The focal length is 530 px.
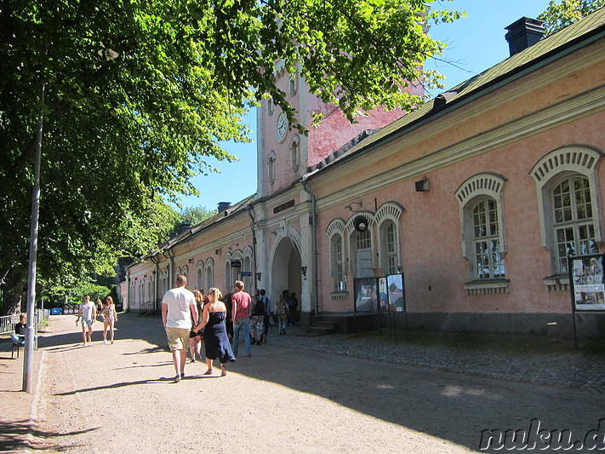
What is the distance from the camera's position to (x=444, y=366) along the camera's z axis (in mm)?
9494

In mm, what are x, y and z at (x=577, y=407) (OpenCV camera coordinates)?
(3135, 2059, 6075)

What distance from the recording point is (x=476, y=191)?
1303cm

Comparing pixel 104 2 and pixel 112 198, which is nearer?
pixel 104 2

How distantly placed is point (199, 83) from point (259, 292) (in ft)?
21.7

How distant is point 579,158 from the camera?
10549mm

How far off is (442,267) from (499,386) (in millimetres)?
6658

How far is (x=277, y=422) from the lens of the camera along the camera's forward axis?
5804 millimetres

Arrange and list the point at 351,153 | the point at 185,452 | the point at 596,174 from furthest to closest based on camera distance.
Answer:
the point at 351,153 > the point at 596,174 > the point at 185,452

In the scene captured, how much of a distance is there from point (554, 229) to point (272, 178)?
51.3 ft

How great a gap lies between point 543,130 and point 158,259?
4138cm

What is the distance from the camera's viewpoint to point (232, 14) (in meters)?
6.31

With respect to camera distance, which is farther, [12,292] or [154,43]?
[12,292]

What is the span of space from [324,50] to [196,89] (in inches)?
182

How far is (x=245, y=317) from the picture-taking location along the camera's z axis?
1195 cm

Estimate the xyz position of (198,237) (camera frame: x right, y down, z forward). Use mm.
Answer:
(-7154, 706, 36185)

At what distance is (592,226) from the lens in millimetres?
10554

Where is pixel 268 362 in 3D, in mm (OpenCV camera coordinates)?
(-719, 2856, 11113)

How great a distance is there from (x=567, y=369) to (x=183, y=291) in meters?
6.37

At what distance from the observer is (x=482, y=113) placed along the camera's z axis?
12912 mm

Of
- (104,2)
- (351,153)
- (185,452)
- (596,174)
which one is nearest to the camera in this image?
(185,452)

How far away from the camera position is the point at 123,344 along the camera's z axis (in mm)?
17283

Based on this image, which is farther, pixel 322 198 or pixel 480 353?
pixel 322 198
